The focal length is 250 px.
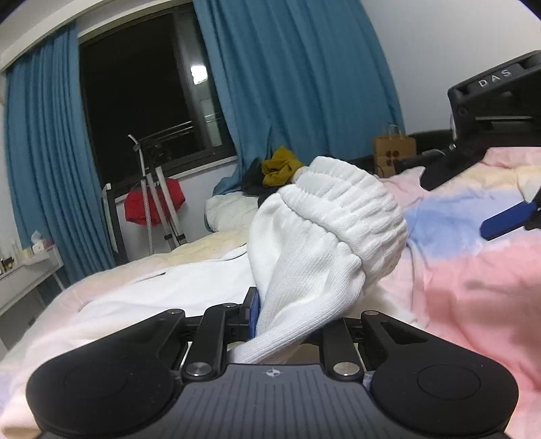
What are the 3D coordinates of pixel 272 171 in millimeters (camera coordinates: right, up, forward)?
(-13, 336, 1278)

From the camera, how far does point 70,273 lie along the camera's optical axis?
1.394 metres

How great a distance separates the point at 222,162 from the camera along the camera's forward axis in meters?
1.601

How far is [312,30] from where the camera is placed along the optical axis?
58.23 inches

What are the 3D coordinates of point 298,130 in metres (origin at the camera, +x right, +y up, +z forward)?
(0.164, 0.738, 1.644)

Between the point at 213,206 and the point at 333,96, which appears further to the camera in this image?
the point at 333,96

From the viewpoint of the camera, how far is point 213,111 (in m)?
1.659

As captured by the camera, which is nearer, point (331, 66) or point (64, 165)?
point (64, 165)

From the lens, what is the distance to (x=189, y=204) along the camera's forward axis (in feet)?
5.252

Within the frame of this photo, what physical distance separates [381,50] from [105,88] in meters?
2.288

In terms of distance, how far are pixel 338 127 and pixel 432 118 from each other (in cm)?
75.5

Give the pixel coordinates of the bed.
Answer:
(473, 270)

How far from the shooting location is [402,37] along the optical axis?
1293 millimetres

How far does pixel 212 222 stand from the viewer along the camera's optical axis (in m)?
1.137

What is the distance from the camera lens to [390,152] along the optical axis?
1537 millimetres

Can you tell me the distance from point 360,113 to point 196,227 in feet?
4.882

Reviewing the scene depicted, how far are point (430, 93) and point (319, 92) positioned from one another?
852 millimetres

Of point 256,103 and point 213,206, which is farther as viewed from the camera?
point 256,103
